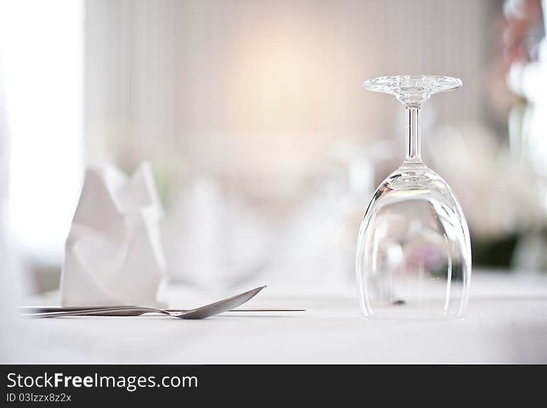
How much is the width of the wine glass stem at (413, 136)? The true width of the wine glass stem at (413, 136) is 1.0 cm.
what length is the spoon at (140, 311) The longest side of the spoon at (140, 311) is approximately 17.9 cm.
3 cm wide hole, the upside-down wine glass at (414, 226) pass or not nope
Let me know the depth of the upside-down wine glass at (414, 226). From where the picture was taken, the upside-down wine glass at (414, 226) is about 72.9 cm away.
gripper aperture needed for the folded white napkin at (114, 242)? In reality, the folded white napkin at (114, 242) is 7.6 cm wide.
